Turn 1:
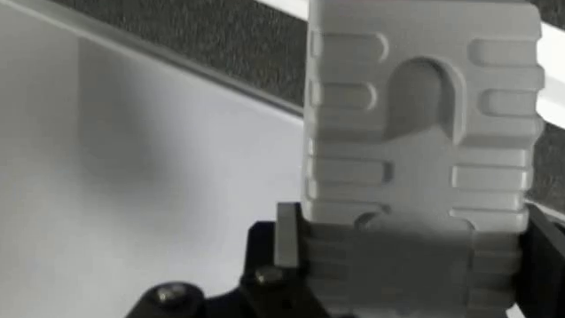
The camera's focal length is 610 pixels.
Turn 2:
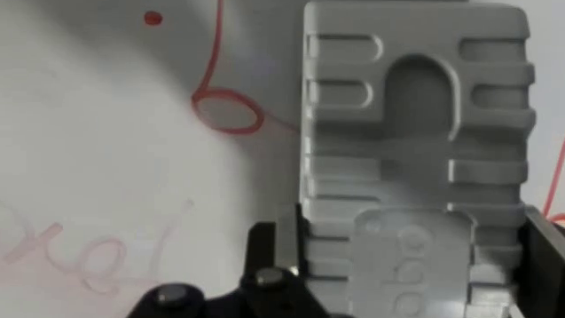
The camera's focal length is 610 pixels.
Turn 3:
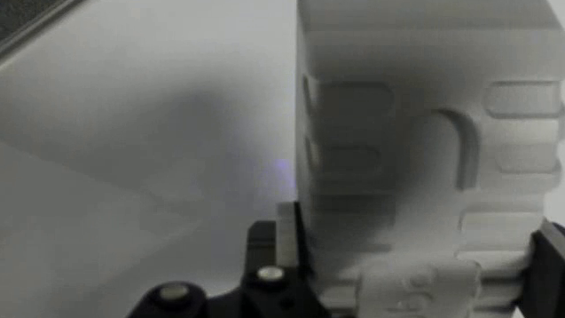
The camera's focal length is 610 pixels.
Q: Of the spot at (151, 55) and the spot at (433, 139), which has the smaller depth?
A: The spot at (433, 139)
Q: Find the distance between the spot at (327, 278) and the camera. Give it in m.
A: About 0.147 m
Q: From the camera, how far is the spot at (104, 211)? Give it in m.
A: About 0.543 m
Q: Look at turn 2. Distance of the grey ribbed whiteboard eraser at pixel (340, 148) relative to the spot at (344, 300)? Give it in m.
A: About 0.038 m
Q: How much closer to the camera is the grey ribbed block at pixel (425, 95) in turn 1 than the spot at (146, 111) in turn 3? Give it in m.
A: 0.384 m
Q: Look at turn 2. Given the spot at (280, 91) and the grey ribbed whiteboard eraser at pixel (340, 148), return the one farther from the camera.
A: The spot at (280, 91)
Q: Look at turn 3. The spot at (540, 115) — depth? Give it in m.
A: About 0.130 m
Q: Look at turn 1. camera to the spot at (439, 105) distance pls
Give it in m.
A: About 0.144 m
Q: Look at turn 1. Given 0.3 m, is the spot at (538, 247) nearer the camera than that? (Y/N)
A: Y
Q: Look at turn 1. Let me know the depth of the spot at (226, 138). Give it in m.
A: About 0.547 m
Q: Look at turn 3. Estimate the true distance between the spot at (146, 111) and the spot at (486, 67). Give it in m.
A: About 0.433 m
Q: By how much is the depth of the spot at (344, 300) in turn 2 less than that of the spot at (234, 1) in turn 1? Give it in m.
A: 1.403 m
